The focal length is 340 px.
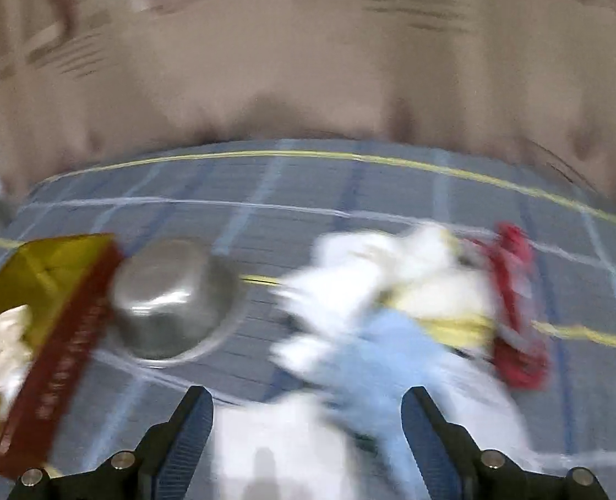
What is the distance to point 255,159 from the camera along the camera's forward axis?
1.480ft

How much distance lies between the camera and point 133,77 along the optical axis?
442 millimetres

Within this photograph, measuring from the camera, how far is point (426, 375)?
13.9 centimetres

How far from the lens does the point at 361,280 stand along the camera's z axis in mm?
217

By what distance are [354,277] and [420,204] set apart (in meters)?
0.175

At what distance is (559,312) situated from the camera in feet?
0.751

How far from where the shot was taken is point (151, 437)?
0.075 metres

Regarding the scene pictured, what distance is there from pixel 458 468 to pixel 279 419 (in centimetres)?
11.8

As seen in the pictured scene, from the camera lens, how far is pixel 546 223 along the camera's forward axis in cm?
32.1

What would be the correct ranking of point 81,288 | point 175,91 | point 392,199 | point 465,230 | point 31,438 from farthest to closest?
1. point 175,91
2. point 392,199
3. point 465,230
4. point 81,288
5. point 31,438

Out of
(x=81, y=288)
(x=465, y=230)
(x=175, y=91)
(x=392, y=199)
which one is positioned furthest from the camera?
(x=175, y=91)

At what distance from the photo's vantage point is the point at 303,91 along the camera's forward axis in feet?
1.383

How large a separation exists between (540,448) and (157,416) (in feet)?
0.842

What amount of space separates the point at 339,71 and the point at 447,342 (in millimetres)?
361

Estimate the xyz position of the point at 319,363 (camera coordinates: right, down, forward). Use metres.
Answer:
(0.007, 0.069, 0.197)

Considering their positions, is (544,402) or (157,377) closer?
(544,402)

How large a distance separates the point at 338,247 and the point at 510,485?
20.2 cm

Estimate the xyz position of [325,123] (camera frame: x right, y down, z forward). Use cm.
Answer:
(2.3, -17.6, 44.7)

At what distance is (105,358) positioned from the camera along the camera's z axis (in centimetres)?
23.3

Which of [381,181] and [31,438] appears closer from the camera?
[31,438]

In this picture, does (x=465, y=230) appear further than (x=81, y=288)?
Yes

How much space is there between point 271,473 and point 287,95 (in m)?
0.433

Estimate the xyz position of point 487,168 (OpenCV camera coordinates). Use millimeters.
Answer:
(232, -115, 392)
